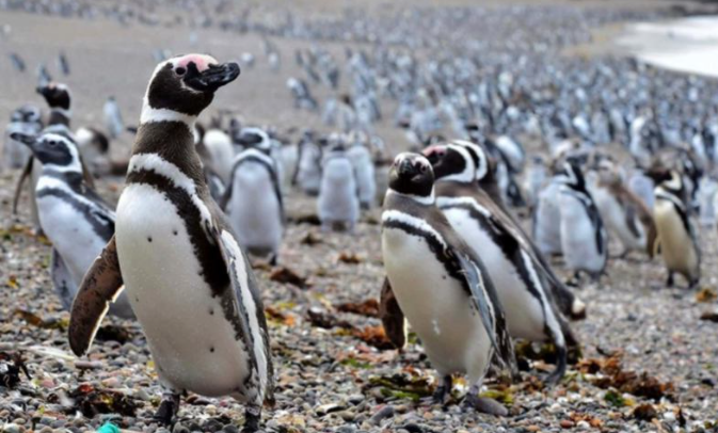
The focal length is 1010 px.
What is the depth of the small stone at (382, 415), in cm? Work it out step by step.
Edge pixels: (369, 421), (394, 408)
Actual size ≈ 11.6 cm
Apparent size = √((394 − 369)² + (421 − 408)²) = 28 px
Depth = focal length × actual size ÷ apparent size = 1010 × 11.6 ÷ 28 = 418.4 cm
